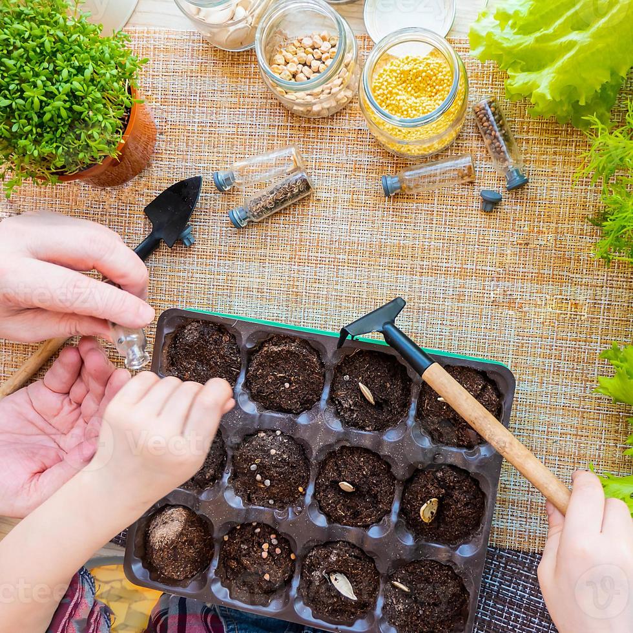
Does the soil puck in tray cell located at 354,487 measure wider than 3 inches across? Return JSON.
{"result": false}
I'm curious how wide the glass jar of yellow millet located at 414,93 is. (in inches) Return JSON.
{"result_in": 2.4}
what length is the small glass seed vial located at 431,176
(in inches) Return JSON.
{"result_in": 2.2}
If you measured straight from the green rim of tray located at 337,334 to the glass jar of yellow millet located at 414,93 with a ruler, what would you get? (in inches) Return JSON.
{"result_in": 5.7}
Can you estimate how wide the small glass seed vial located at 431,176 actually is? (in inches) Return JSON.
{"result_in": 0.6}
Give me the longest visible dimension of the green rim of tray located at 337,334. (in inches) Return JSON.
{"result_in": 7.2}
